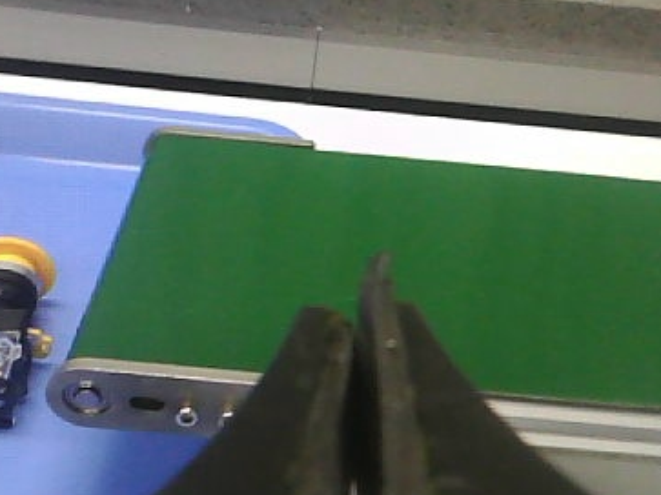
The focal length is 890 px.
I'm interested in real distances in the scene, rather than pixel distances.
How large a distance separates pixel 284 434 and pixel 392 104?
1.773 ft

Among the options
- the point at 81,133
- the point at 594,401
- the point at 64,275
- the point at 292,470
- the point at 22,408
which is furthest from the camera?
the point at 81,133

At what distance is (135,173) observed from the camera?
1.693 feet

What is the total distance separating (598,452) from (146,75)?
39.9 centimetres

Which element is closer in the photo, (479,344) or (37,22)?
(479,344)

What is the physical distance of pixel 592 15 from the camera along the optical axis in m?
0.55

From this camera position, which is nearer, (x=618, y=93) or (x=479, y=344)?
(x=479, y=344)

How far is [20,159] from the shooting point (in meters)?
0.51

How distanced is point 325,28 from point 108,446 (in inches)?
12.29

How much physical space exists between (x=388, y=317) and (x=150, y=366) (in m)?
0.21

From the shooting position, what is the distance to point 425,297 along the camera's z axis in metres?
0.35

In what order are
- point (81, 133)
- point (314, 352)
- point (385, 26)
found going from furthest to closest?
1. point (385, 26)
2. point (81, 133)
3. point (314, 352)

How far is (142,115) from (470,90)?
0.22 metres

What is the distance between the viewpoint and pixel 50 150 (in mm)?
514

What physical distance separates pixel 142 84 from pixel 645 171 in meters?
0.34

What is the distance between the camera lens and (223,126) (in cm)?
51.3

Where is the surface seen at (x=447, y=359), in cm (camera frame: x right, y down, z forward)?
(1.3, 1.2, 10.0)

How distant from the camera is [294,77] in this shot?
598 mm

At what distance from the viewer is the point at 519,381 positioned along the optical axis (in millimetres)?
320

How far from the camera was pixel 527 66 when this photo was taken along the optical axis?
0.58 m

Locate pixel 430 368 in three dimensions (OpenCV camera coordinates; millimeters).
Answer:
(11, 13, 98)

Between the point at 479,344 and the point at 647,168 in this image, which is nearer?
the point at 479,344

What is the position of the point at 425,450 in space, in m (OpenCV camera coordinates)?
(0.008, 0.018, 0.080)
